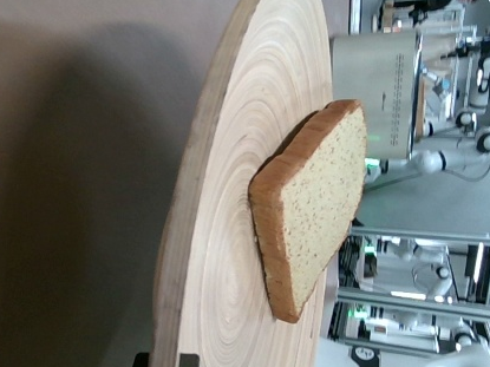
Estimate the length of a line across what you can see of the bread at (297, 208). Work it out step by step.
Actual span: about 12.7 cm
Opposite edges: (262, 271), (359, 101)
Span in the image = sqrt((359 - 262)^2 + (271 - 101)^2) = 196 px
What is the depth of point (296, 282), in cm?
28.4
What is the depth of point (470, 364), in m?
0.880
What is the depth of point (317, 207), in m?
0.279
